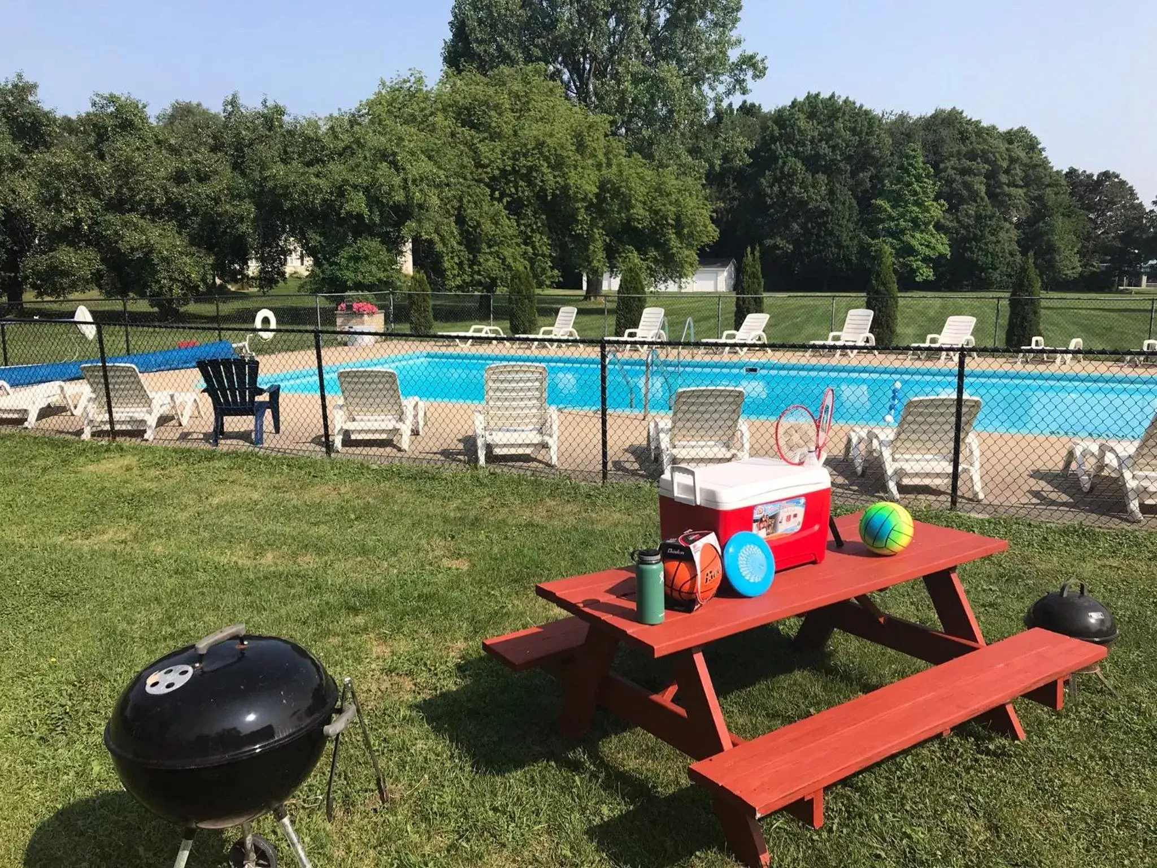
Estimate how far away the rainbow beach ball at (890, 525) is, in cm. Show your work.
Edge pixels: (858, 528), (914, 528)
Physical span ≈ 23.3 cm
Span in the image = 914 - 858 = 56 px
Focal length ≈ 850 px
Distance from the camera = focal length · physical span / span in the image = 850 · 23.3 / 56 = 353.7 cm
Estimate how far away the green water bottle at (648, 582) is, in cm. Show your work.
Edge pixels: (647, 549), (651, 625)
Physical span ≈ 25.7 cm
Span in the image = √((651 - 647)² + (625 - 549)²) = 76 px
Distance from the camera = focal length · physical span / span in the image = 850 · 25.7 / 76 = 287.4 cm
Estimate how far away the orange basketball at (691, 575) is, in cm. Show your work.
Edge pixels: (706, 544), (705, 602)
Physical span ≈ 20.2 cm
Span in the image = √((706 - 705)² + (602 - 544)²) = 58 px
Distance from the camera = focal length · physical span / span in the image = 850 · 20.2 / 58 = 296.0 cm
